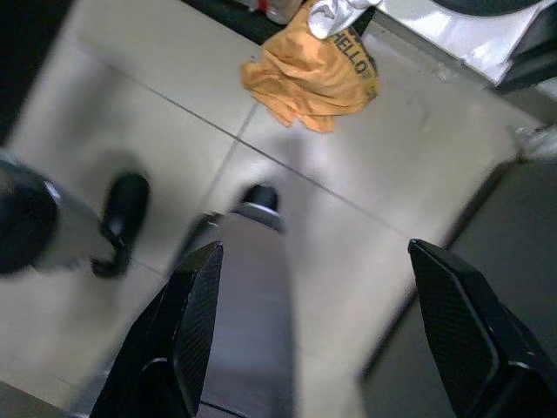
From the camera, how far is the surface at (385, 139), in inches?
About 24.0 in
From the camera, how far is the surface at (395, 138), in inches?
About 23.9 in
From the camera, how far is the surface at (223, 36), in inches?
About 23.0 in
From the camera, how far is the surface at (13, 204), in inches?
About 9.9 in
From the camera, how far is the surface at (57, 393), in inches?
About 26.5 in
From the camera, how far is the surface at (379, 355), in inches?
About 26.0 in
